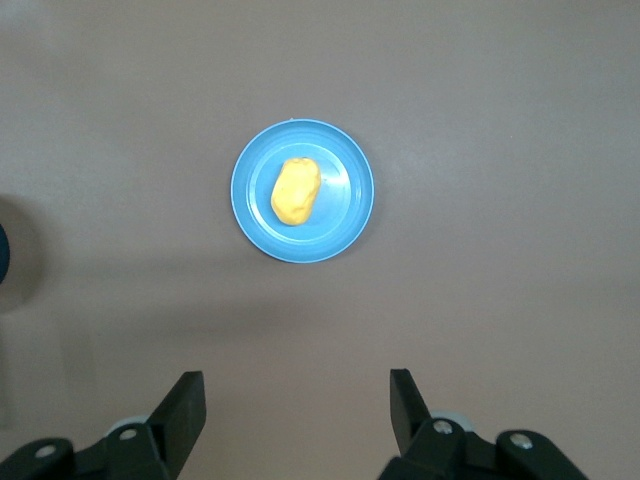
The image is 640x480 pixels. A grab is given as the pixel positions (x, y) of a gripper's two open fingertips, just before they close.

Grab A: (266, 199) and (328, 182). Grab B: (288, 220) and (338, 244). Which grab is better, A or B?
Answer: A

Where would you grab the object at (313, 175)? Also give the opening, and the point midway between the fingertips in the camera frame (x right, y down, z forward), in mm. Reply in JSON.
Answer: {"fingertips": [[270, 181], [322, 200]], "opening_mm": 76, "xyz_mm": [-35, -69, 530]}

